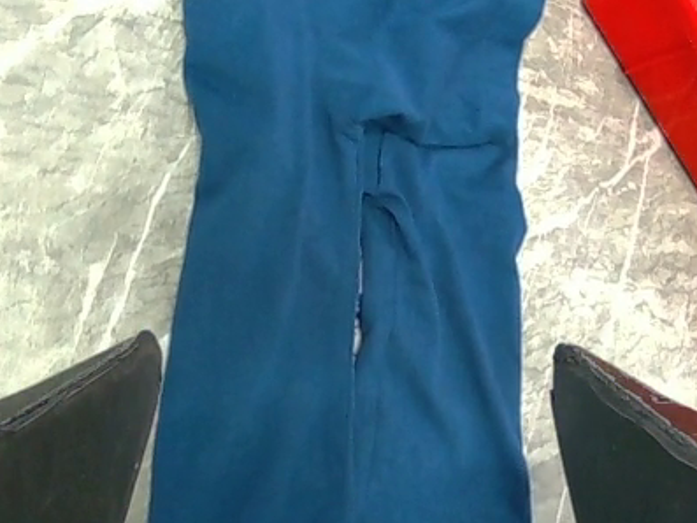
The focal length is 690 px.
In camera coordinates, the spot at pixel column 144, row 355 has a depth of 144 mm.
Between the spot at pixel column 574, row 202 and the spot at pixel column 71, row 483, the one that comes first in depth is the spot at pixel column 71, row 483.
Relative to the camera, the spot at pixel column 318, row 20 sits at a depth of 342 mm.
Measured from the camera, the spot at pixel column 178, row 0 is 320 mm away.
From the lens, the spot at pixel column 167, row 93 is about 313 mm away.
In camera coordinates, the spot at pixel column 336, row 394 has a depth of 324 mm.
